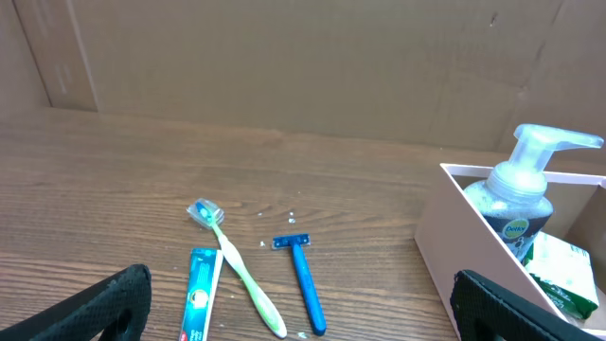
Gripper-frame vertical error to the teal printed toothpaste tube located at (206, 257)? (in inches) down: 5.4
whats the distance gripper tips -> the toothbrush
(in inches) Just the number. 10.9
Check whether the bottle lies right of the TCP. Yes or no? Yes
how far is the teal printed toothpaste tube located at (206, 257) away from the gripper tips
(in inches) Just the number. 9.2
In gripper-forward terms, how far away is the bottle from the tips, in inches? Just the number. 6.2
